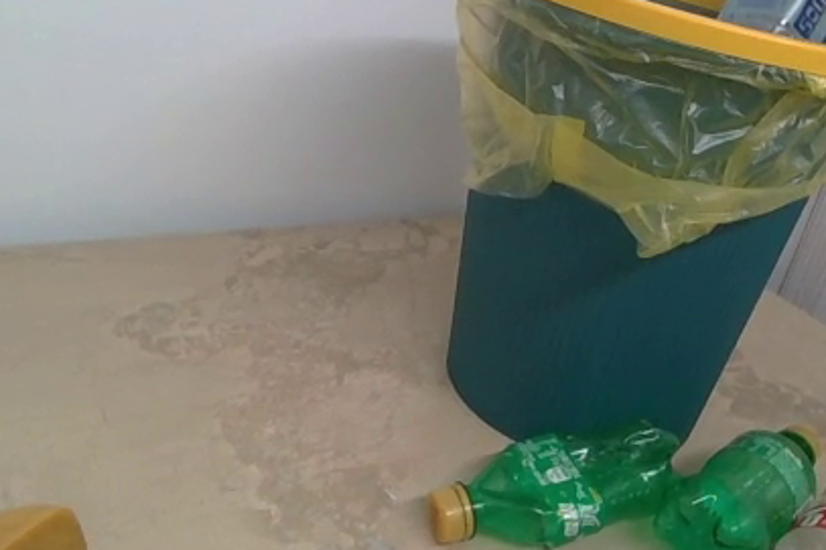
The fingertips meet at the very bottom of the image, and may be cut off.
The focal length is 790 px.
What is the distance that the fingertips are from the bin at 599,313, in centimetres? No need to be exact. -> 40 centimetres
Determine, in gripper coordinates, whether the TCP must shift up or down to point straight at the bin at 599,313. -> down
